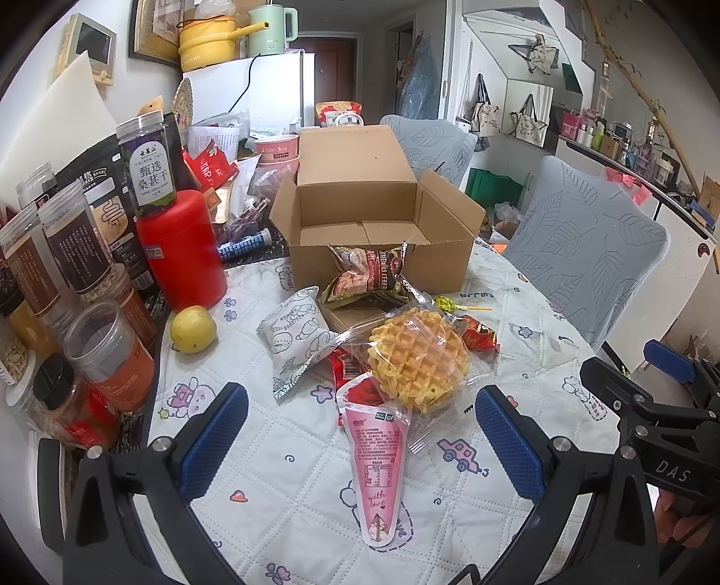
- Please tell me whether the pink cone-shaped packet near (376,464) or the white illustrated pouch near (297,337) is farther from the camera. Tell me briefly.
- I think the white illustrated pouch.
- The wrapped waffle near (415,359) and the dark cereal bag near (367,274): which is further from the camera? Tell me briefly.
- The dark cereal bag is the farther one.
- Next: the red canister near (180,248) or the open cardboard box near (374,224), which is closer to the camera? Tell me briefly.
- The nearer one is the red canister.
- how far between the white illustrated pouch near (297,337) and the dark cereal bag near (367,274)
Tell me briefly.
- 9.2 cm
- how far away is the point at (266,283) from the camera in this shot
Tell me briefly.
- It's 38.6 cm away.
